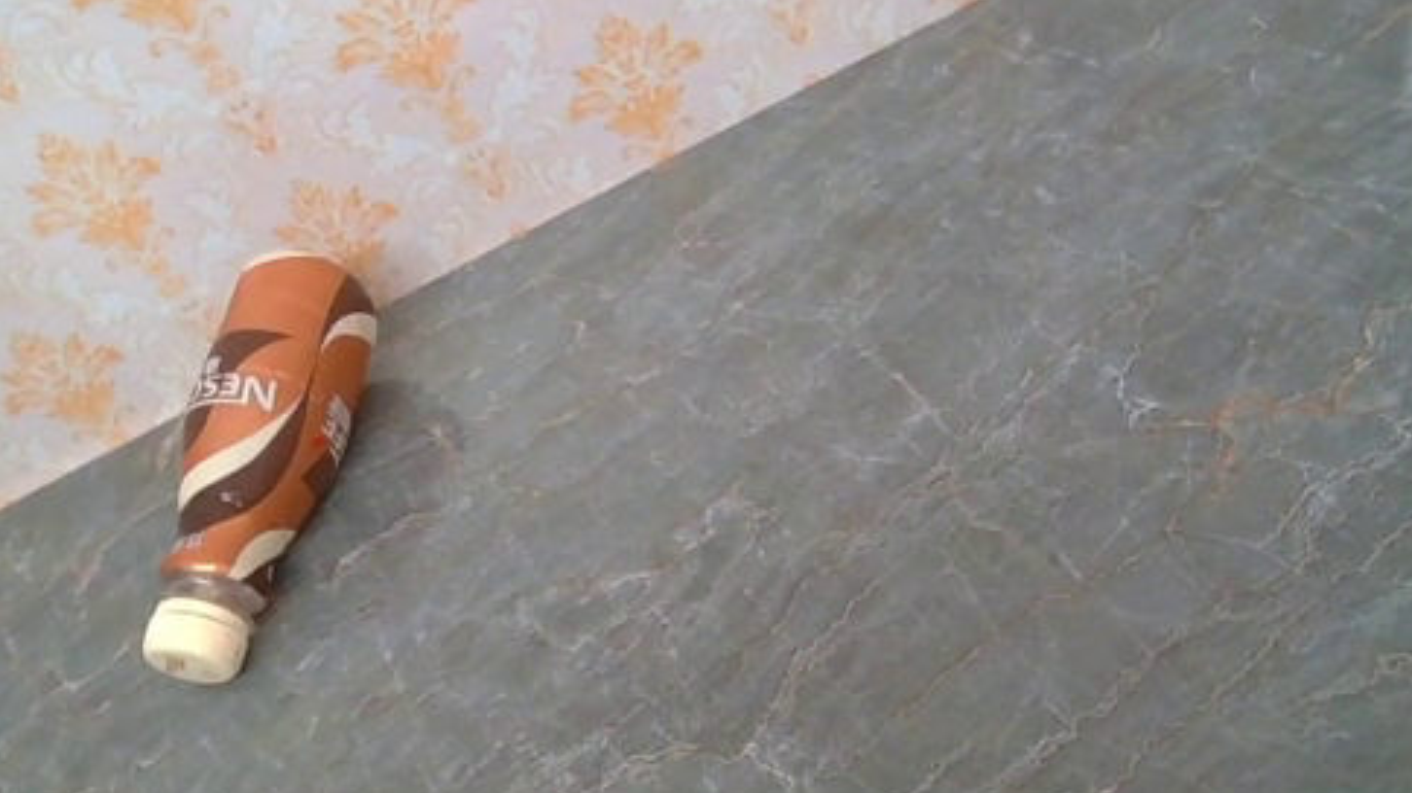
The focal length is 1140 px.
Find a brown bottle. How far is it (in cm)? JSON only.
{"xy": [281, 386], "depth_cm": 40.5}
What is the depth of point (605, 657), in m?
0.33
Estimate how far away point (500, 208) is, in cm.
49.7
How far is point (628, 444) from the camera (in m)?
0.39
